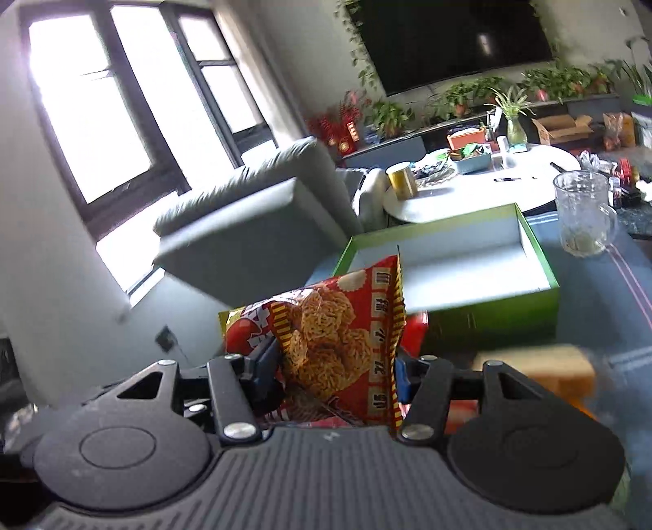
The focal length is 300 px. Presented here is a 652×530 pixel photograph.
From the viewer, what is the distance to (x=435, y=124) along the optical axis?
7.070 feet

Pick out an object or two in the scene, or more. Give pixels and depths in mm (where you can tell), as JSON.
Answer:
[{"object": "green-walled open box", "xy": [550, 281], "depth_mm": 227}, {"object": "clear glass mug", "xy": [583, 215]}, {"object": "snack packet", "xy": [338, 338], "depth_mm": 121}]

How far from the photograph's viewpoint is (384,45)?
1.903 meters

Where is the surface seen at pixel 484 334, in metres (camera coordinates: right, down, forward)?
(0.154, 0.063, 0.270)

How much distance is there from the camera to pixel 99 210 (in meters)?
0.956

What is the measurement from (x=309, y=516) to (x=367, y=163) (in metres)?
2.507

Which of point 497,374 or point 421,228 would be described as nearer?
point 497,374

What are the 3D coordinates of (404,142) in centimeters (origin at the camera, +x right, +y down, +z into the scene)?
(59.2, -101.1, 218.6)

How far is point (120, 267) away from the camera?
1049 millimetres

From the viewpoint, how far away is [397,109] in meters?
2.080

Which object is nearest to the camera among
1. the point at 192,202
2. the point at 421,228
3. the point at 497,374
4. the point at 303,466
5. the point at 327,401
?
the point at 303,466

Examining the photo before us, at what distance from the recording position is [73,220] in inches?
30.43

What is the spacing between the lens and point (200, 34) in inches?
66.10

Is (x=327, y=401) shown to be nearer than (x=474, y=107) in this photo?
Yes

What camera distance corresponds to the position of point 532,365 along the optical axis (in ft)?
0.610

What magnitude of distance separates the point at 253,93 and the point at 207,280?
1.900 meters

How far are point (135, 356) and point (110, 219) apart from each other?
1.858ft

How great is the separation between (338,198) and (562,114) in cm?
226.5
